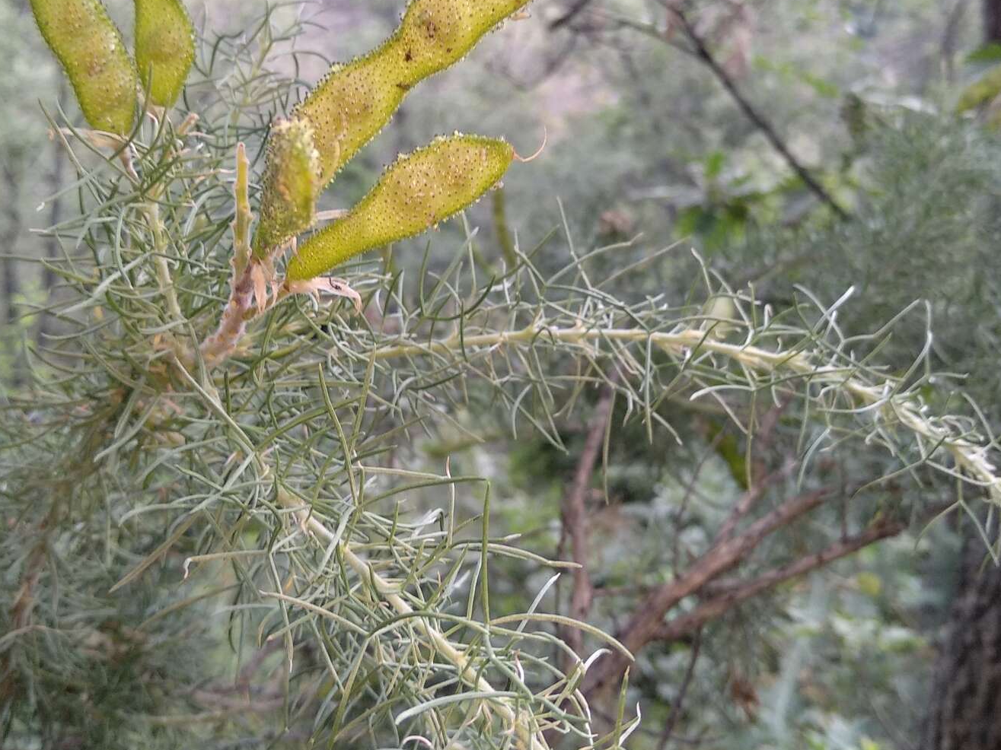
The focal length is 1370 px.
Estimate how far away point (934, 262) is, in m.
0.765
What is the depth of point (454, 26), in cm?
43.4
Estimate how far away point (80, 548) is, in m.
0.573
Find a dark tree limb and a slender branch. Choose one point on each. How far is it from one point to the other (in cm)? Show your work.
Dark tree limb: at (774, 580), depth: about 69.1 cm
Slender branch: at (579, 519), depth: about 70.6 cm
Offset across the image: about 10.2 cm
Depth offset = 70.6 - 69.1 = 1.5 cm
Distance = sqrt(offset across the image^2 + depth offset^2) = sqrt(10.2^2 + 1.5^2) = 10.3 cm
